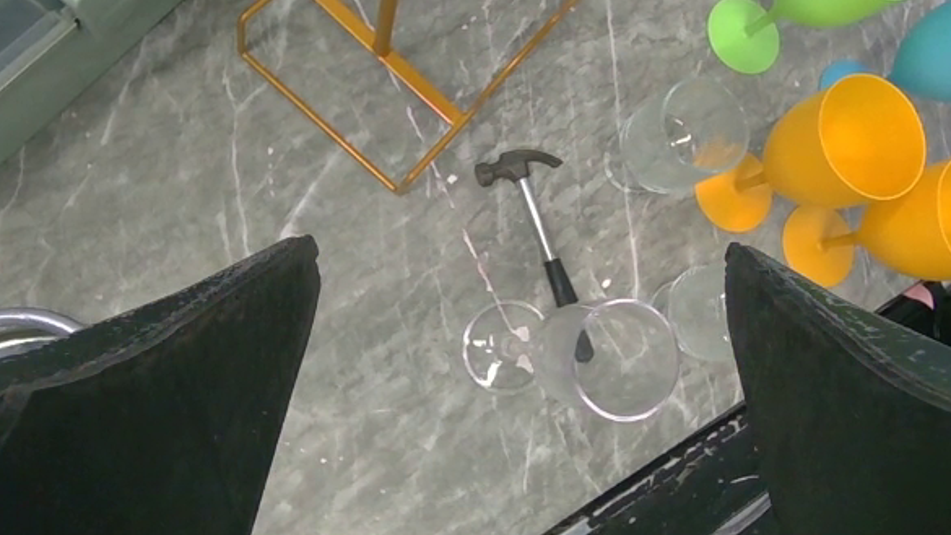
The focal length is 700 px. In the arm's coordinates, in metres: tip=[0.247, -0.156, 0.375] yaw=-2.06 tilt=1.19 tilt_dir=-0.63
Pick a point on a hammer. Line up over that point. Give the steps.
Hammer: pixel (512, 161)
Where the gripper would land: (364, 334)
Gap right in the image ≈ 0.097 m
Gap up in the image ≈ 0.129 m
Image right, in the arm's axes = (cos(yaw), sin(yaw)) = (cos(-2.06), sin(-2.06)) = (-0.470, -0.883)
Image up, in the arm's axes = (-sin(yaw), cos(yaw)) = (0.883, -0.470)
Move = gap right * image right + gap up * image up = 0.097 * (-0.470, -0.883) + 0.129 * (0.883, -0.470) = (0.068, -0.146) m
New position = tip + move = (0.247, -0.156) + (0.068, -0.146) = (0.315, -0.302) m
Distance to move = sqrt(0.068^2 + (-0.146)^2) = 0.161 m
Lined up before moving (within 0.02 m)? 0.161 >= 0.02, so no
